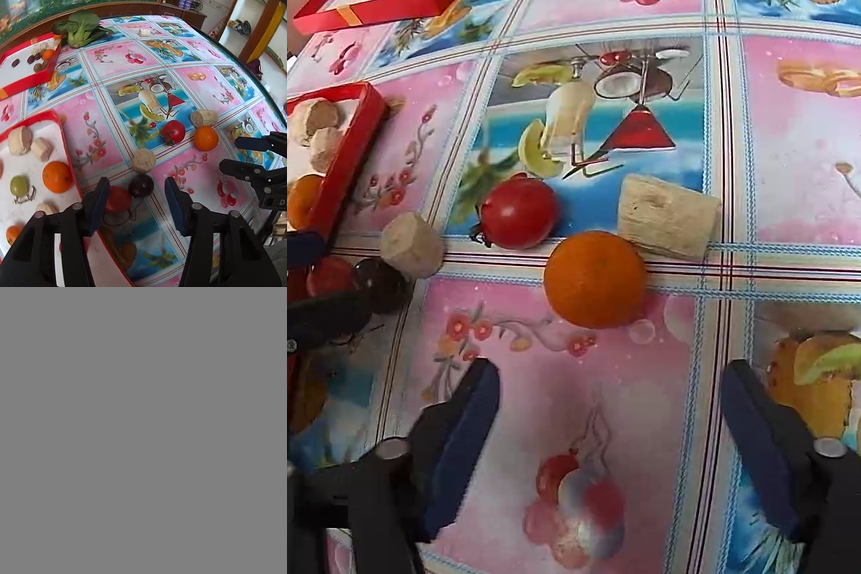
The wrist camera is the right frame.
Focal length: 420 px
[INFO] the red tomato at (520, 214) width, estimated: 3.2 centimeters
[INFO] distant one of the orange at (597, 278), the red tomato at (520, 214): the red tomato
